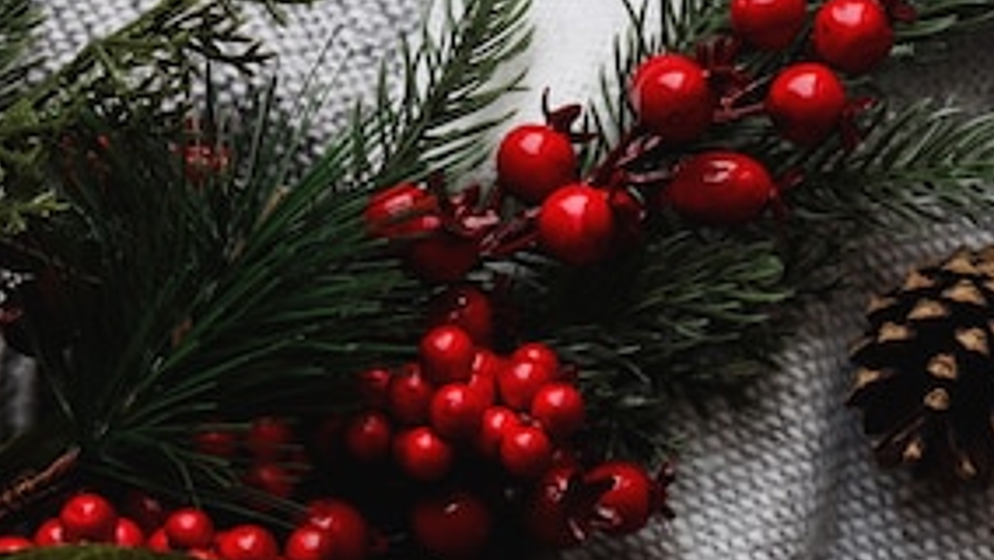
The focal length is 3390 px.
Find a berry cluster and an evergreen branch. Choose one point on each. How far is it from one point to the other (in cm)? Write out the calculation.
Berry cluster: pixel (670, 141), depth ≈ 59.9 cm
Evergreen branch: pixel (134, 75), depth ≈ 62.2 cm
Offset across the image ≈ 10.0 cm
Depth offset = 62.2 − 59.9 = 2.3 cm
Total distance = √(offset across the image² + depth offset²) = √(10.0² + 2.3²) = 10.3 cm
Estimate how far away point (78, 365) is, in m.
0.583
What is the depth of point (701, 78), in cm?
59.4
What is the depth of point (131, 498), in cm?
58.0
